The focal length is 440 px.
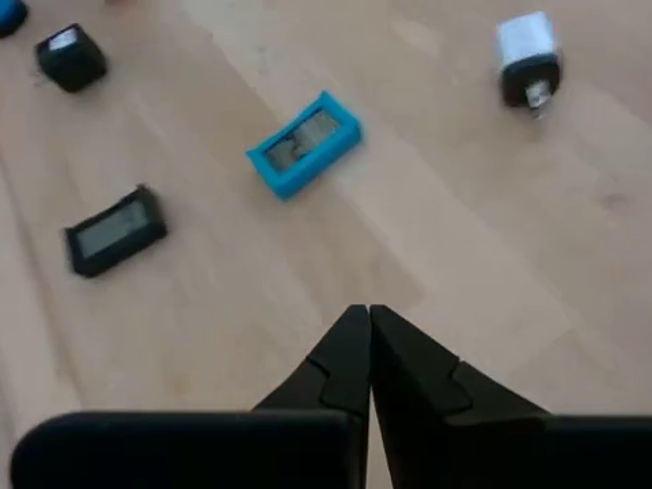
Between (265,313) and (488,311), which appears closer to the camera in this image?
(488,311)

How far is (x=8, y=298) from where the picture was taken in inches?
11.54

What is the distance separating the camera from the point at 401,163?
25.0 cm

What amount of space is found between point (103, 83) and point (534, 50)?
30.9cm

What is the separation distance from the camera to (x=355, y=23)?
0.976ft

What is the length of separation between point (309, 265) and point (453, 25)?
177 millimetres

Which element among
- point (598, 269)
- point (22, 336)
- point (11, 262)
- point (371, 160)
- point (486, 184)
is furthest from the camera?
point (11, 262)

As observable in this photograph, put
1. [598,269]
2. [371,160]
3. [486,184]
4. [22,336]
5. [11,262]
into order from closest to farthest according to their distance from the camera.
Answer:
[598,269], [486,184], [371,160], [22,336], [11,262]

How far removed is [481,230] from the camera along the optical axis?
0.737 ft

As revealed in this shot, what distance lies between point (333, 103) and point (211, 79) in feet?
0.358

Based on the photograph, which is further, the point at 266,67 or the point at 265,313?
the point at 266,67

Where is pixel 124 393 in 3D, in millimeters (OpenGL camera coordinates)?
(-114, -84, -245)

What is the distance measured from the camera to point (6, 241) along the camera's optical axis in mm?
313

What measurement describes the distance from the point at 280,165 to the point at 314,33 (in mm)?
111

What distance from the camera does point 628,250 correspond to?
20.3cm

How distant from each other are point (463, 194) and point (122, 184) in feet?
0.735

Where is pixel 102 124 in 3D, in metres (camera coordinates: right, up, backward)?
(-0.168, 0.091, -0.330)

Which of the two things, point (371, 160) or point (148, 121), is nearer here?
point (371, 160)

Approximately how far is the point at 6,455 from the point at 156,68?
27.7 centimetres

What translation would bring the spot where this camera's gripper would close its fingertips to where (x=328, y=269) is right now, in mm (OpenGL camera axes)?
(-9, 6, -130)

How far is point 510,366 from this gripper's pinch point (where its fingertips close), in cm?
12.1

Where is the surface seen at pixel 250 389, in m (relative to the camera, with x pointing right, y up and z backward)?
(-0.039, -0.075, -0.227)

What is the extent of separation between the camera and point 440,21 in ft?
0.916

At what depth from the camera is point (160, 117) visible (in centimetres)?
31.5

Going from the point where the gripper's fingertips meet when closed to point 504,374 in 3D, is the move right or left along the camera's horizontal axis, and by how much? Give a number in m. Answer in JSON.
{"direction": "right", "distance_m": 0.071}

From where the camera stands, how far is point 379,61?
0.281 meters

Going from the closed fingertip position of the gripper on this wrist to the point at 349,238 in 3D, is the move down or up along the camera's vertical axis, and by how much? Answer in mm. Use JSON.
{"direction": "up", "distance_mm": 23}
